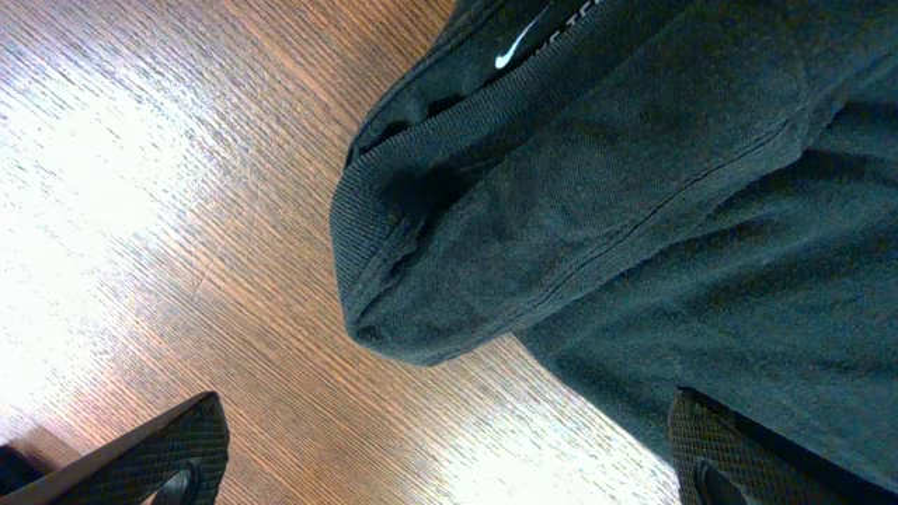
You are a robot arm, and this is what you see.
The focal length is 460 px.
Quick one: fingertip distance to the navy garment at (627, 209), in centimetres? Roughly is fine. around 7 cm
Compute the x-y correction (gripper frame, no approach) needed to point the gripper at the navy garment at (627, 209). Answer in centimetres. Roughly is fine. right 5 cm / up 3 cm
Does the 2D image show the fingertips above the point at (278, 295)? no
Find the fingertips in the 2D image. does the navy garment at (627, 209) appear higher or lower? higher
